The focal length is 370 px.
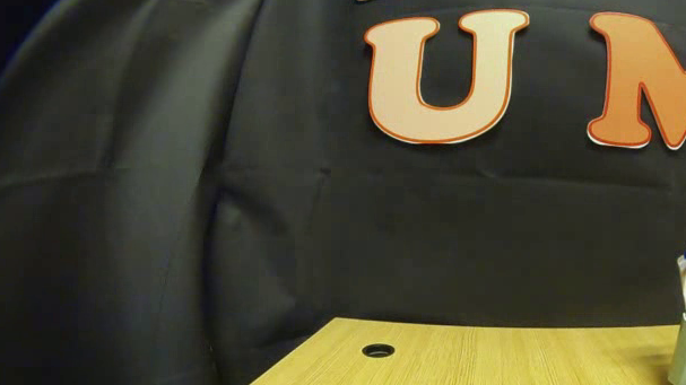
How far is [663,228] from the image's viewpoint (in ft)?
1.537

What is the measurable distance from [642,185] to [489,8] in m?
0.504

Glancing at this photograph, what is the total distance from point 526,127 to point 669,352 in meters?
0.533

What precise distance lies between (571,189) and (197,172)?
0.675 meters

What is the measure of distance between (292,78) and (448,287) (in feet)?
1.913

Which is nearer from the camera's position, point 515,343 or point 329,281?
point 515,343

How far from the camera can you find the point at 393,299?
27.05 inches

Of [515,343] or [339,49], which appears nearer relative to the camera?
[515,343]

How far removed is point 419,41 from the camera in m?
0.670

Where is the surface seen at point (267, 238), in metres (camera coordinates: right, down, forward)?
(-0.155, 0.096, 0.714)

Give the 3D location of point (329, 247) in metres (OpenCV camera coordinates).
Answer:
(-0.030, 0.125, 0.737)

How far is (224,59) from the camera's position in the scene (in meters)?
0.666

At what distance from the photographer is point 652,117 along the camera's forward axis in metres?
0.470

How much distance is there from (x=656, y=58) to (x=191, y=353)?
3.498ft

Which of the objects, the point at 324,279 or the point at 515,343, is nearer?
the point at 515,343

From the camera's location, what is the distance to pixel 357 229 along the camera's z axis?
2.338 ft

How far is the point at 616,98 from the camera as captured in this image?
19.68 inches

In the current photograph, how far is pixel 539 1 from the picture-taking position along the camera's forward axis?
56.2 centimetres

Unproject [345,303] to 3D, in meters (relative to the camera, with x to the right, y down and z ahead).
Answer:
(-0.004, 0.256, 0.726)

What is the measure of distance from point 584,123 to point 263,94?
618 mm

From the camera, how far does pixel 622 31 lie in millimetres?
485
